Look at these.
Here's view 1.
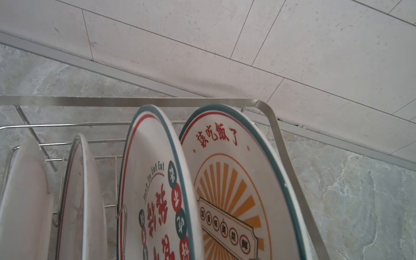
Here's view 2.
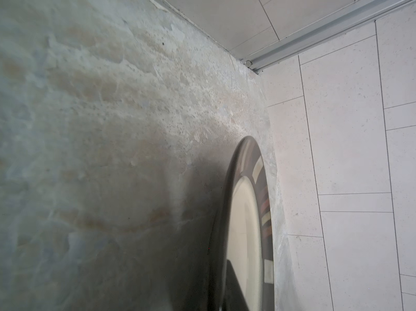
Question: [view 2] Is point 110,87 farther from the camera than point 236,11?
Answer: nope

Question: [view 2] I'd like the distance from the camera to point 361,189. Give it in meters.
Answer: 0.351 meters

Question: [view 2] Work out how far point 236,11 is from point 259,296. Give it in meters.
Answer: 0.368 meters

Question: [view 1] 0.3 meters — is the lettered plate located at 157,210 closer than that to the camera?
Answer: yep

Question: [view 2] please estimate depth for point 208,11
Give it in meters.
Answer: 0.261 meters

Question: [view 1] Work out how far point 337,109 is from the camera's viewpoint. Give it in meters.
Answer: 0.410 meters

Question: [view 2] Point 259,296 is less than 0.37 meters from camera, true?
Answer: yep

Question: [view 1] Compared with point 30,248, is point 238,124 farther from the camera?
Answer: yep

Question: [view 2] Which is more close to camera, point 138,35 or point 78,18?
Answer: point 78,18

